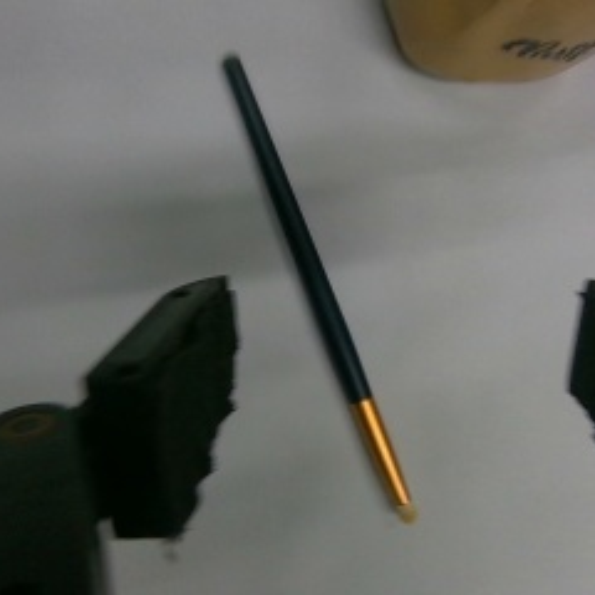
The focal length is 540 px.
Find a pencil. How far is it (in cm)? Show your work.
Pixel: (333, 330)
Endpoints: (227, 57), (408, 521)
Size in the image = √((408 − 227)² + (521 − 57)²) = 498 px
Real size ≈ 15.3 cm
Depth = focal length × real size / size in the image = 540 × 15.3 / 498 = 16.6 cm
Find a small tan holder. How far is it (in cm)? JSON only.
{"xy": [469, 40], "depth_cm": 15.0}
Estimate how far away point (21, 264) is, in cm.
14.1
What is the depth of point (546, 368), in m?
0.19
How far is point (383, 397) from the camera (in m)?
0.17
